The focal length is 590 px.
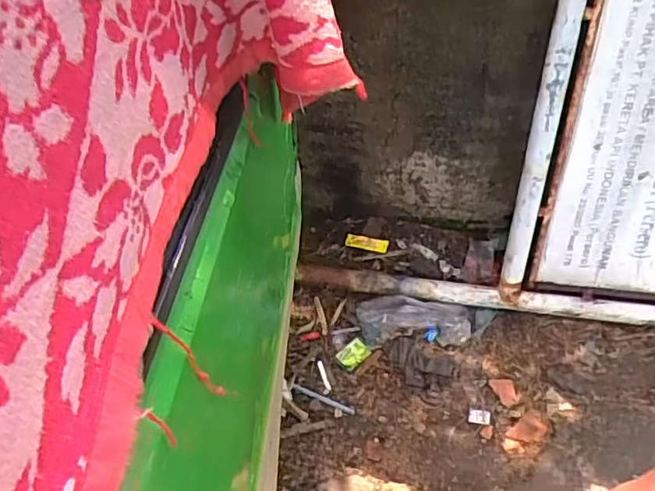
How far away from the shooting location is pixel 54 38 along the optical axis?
0.331m

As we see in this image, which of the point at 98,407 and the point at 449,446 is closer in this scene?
the point at 98,407

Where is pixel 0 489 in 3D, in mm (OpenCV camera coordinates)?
(-151, 112, 272)

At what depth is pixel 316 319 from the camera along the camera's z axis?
1569mm

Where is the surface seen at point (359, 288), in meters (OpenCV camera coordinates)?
(0.086, 0.116, 1.580)

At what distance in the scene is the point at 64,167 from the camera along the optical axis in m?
0.337

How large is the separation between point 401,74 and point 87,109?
3.906 ft

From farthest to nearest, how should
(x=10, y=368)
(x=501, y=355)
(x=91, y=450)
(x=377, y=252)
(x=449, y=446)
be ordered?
(x=377, y=252) → (x=501, y=355) → (x=449, y=446) → (x=91, y=450) → (x=10, y=368)

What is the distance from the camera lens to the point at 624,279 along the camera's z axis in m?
1.484

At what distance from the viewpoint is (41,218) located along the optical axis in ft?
1.039

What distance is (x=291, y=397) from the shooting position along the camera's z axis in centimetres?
144.7

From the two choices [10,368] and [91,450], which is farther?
[91,450]

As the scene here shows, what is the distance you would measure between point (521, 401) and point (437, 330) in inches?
10.36

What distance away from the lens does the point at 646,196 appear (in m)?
1.380

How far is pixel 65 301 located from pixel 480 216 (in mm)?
1489

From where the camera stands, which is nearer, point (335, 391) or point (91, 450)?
point (91, 450)

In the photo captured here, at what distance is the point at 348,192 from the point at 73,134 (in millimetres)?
1381

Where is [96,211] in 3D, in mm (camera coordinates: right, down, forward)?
(-143, -21, 365)

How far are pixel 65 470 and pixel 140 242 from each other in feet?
0.522

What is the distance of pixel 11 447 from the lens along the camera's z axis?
28.1cm

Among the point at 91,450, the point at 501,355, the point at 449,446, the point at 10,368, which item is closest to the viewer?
the point at 10,368

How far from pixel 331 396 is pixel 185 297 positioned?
1.039 m

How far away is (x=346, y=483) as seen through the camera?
129.0 cm
